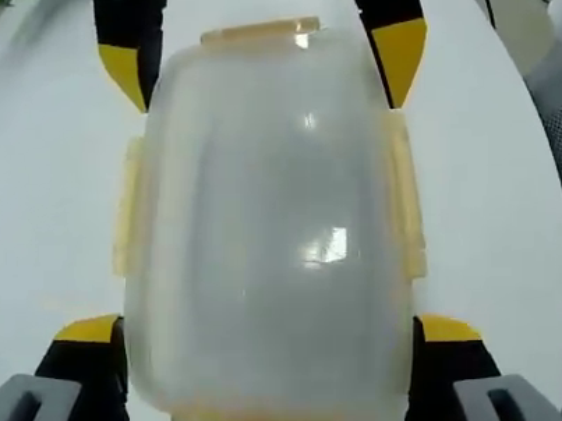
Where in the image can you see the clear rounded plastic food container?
(268, 234)

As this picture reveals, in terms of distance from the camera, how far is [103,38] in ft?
0.299

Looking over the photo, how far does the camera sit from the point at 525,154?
16.1 cm

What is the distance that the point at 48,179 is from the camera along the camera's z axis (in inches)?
8.78

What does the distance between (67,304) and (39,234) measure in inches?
3.04

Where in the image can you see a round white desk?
(10, 193)

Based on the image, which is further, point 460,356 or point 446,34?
point 446,34

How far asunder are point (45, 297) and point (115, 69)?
0.216 metres

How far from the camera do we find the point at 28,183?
0.228 metres

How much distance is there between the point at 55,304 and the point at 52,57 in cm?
34.1

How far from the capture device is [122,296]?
18.3cm

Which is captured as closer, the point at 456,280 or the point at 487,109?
the point at 456,280

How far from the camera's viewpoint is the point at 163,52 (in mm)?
235

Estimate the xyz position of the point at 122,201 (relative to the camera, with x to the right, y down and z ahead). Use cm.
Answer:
(-11.7, -0.4, 19.6)

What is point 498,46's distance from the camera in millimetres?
185

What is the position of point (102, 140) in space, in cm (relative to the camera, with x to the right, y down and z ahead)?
(-15.7, -5.8, 22.0)

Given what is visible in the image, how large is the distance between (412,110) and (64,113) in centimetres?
33.1

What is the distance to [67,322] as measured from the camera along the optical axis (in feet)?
0.602

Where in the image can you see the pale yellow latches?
[403, 193]
